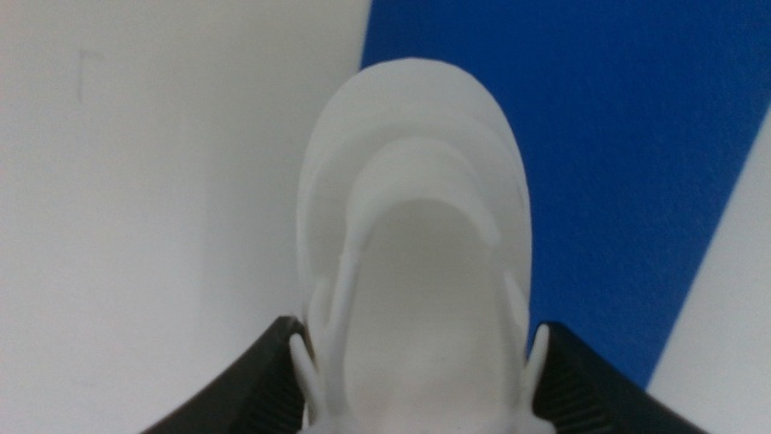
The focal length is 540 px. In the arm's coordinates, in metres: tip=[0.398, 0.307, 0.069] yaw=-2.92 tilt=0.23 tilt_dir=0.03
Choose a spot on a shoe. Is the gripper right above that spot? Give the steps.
Shoe: at (416, 276)
Spot straight below the gripper: (420, 346)
Gap right in the picture ~ -0.002 m
Gap up in the picture ~ 0.014 m
Picture right, in the arm's axes = (cos(yaw), sin(yaw)) = (cos(-2.92), sin(-2.92)) = (-0.976, -0.220)
Picture up, in the arm's axes = (-sin(yaw), cos(yaw)) = (0.220, -0.976)
Move = gap right * picture right + gap up * picture up = -0.002 * (-0.976, -0.220) + 0.014 * (0.220, -0.976) = (0.005, -0.013) m
Goal = tip + move = (0.398, 0.307) + (0.005, -0.013) = (0.403, 0.294) m
Length of the move = sqrt(0.005**2 + (-0.013)**2) = 0.014 m
Lined up (within 0.02 m)? 0.014 < 0.02, so yes
